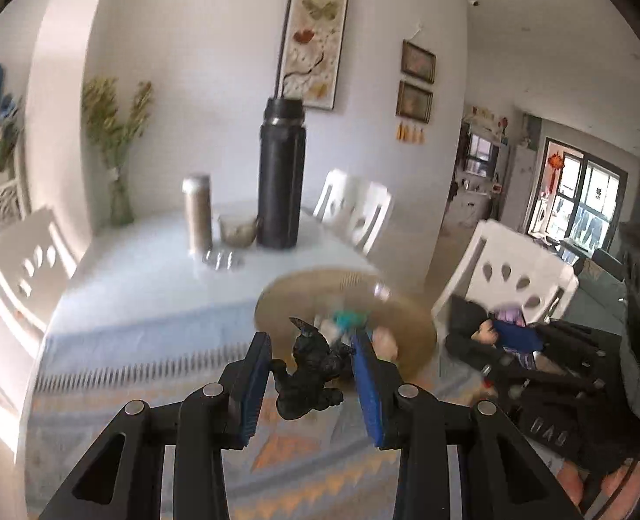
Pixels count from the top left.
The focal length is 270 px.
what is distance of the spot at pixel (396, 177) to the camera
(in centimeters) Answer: Roughly 134.8 centimeters.
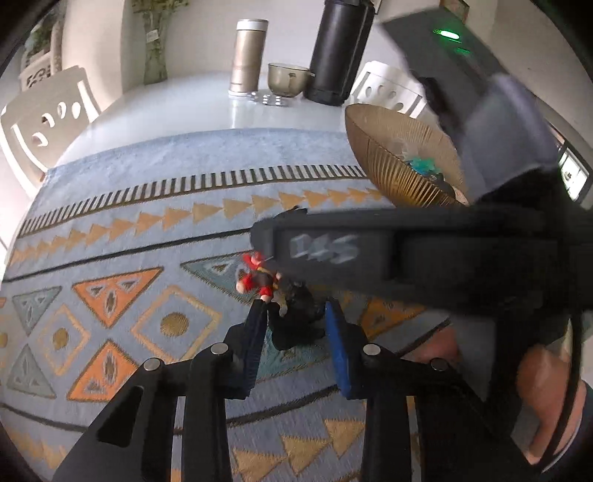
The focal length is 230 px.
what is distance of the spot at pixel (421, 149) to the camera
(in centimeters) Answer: Roughly 30.4 centimeters.
